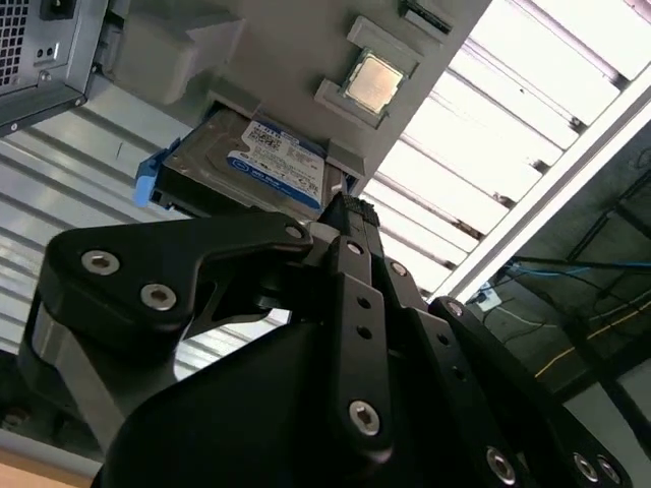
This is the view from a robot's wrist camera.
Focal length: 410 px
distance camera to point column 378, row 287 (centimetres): 12.1
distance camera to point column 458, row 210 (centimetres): 36.6
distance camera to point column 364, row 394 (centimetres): 6.7
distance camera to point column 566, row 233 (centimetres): 129.2
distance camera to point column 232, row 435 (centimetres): 5.9
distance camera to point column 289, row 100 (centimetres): 31.1
